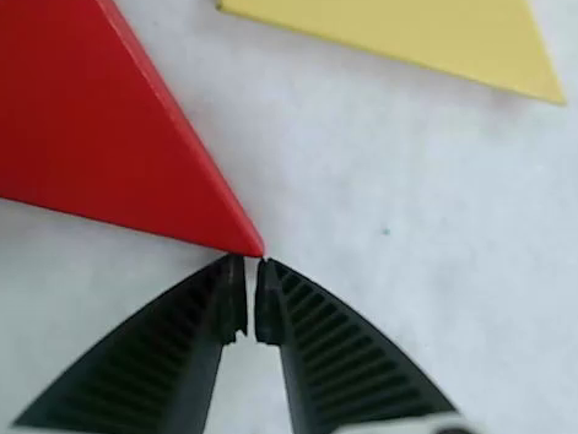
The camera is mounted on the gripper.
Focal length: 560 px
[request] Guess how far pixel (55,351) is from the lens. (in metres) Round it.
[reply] That's 0.13 metres.
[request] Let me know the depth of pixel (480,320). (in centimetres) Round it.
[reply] It's roughly 14 centimetres from the lens.
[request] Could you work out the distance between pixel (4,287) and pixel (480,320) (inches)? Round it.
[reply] I get 4 inches.
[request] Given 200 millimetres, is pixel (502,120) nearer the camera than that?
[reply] yes
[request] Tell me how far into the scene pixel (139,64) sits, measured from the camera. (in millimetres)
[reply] Depth: 100 millimetres.
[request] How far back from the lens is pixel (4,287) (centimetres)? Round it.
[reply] I'd estimate 13 centimetres.
